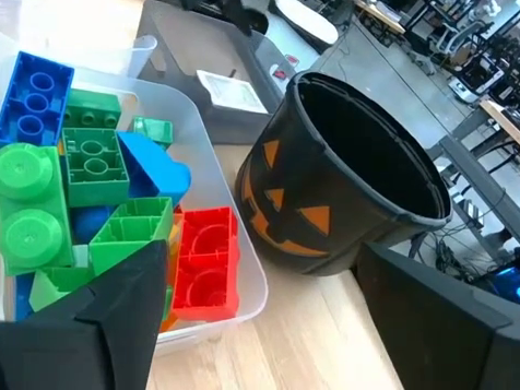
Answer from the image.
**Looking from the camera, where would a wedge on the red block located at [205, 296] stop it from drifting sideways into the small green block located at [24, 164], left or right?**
left

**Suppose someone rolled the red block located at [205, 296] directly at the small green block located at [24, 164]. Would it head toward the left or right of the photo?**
left

